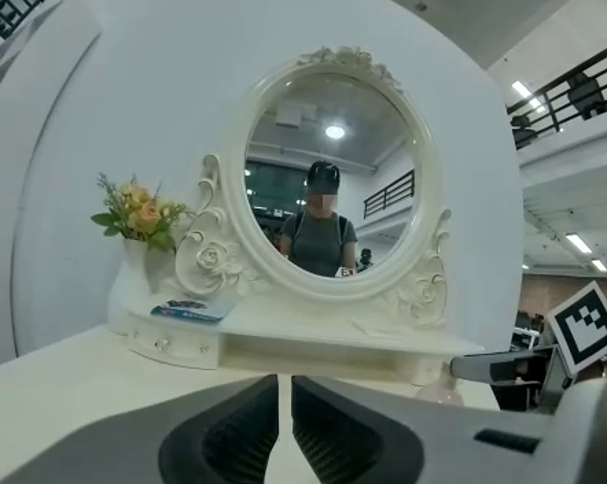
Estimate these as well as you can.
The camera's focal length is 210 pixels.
Point (98, 331) is how far from the camera?
A. 28.1 centimetres
B. 46.3 centimetres
A
Who is nearer to the camera, point (278, 464) or point (411, 292)?
A. point (278, 464)
B. point (411, 292)
A
Point (471, 248) and point (98, 331): distance?
A. 50.7 centimetres
B. 95.8 centimetres
C. 181.3 centimetres
D. 26.8 centimetres
B
How far does the camera sit from point (433, 287)?
A. 131.3 centimetres
B. 78.6 centimetres
C. 47.0 centimetres
C
